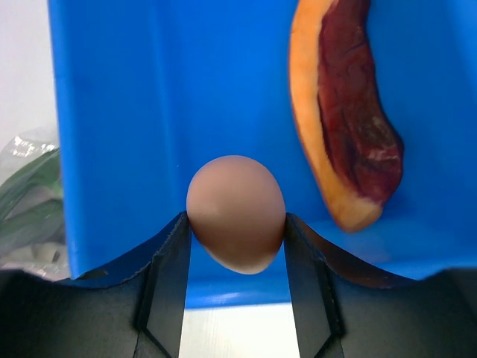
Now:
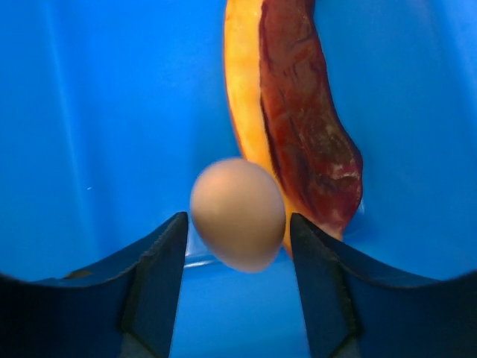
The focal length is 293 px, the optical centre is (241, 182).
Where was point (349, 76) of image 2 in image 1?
[394, 75]
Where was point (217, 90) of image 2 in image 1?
[282, 89]
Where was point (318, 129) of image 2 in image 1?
[365, 119]
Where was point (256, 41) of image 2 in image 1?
[315, 49]
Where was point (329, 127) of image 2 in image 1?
[374, 117]
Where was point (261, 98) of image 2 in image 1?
[318, 95]
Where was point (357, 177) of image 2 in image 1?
[398, 160]
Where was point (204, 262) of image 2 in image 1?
hidden
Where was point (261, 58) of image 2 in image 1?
[319, 62]
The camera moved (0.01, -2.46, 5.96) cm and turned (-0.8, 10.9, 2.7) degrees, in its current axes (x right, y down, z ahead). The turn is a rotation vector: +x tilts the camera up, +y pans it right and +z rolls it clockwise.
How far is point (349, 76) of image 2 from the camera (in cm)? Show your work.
In image 1: (394, 75)
Lens distortion: small
Without the rotation = (394, 75) rotated by (0.8, -10.9, -2.7) degrees = (325, 73)
Disparity in x = 325 − 349 = -24 px
Pixels from centre = 325 − 241 = 84 px
Depth = (focal length × move right − pixels from centre × move ahead) / disparity = (293 × 0.01 − 84 × 5.96) / (-24) = (2.93 − 500.64) / (-24) = -497.71 / (-24) = 20.7 cm
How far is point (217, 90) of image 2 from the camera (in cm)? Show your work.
In image 1: (282, 89)
Lens distortion: small
Without the rotation = (282, 89) rotated by (0.8, -10.9, -2.7) degrees = (222, 85)
Disparity in x = 222 − 217 = 5 px, too small to triangulate
Depth ≈ 25.0 cm
